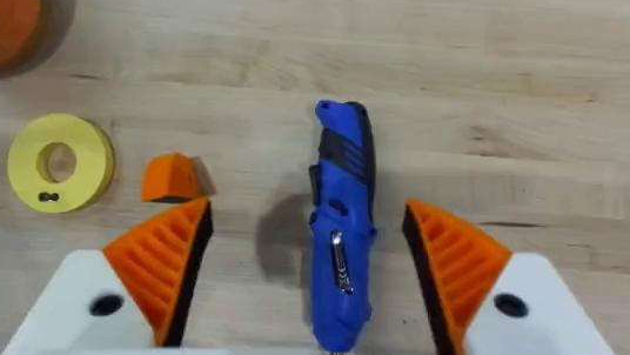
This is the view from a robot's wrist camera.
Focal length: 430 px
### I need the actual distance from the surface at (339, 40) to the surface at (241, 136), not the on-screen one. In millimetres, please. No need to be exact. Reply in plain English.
~124 millimetres

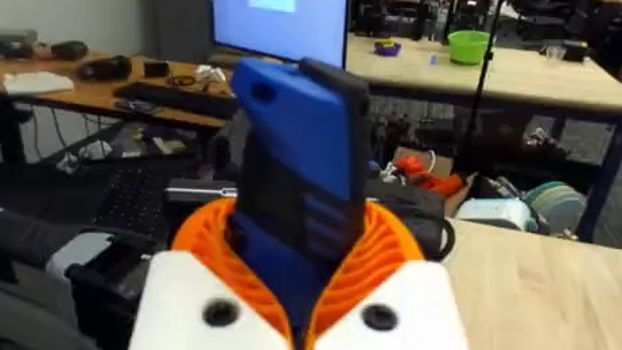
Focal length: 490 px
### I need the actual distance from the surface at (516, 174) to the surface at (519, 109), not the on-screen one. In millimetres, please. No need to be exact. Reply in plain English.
~321 millimetres

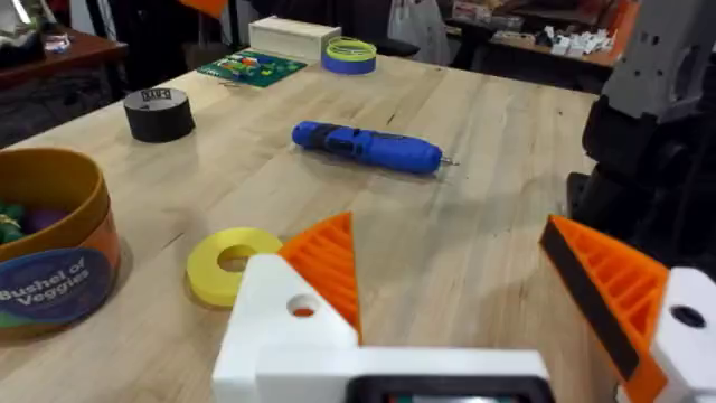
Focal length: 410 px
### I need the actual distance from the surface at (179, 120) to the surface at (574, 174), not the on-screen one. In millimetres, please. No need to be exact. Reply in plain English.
~553 millimetres

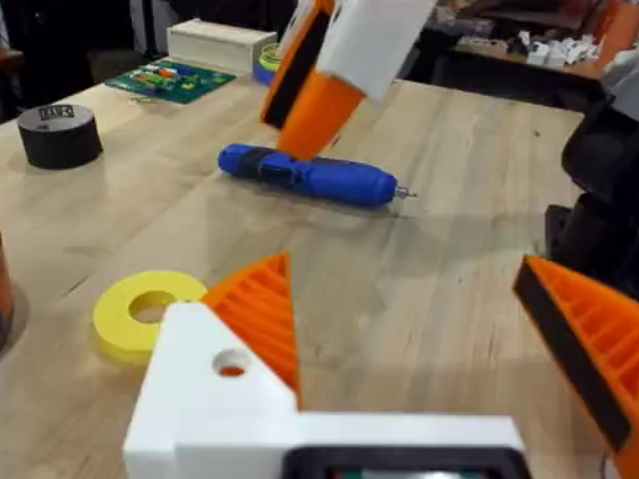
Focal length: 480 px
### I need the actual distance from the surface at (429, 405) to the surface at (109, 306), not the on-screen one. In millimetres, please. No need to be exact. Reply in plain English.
~246 millimetres

